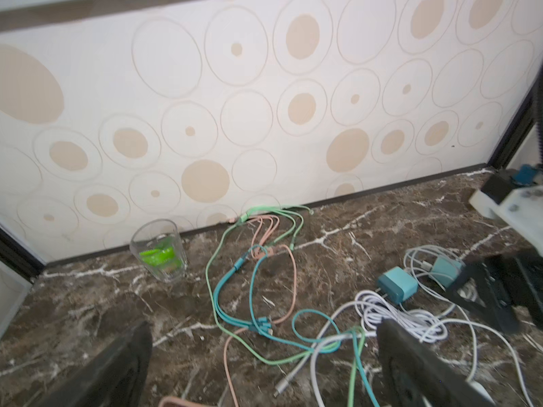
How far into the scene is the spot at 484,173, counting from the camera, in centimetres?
From the viewpoint of this photo, the spot at 484,173 is 58.9 cm away.
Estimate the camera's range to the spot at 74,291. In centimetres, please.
Relative to the camera, the spot at 74,291 sits at a depth of 44.0 cm.
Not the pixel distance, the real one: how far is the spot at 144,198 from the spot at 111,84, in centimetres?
The 3D distance between the spot at 144,198 and the spot at 111,84 comes to 21.6 cm.
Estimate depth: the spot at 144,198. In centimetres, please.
From where the picture was taken, the spot at 144,198 is about 49.1 cm away.
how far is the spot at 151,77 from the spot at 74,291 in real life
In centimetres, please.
The 3D distance between the spot at 74,291 and the spot at 151,77 comes to 41.3 cm.
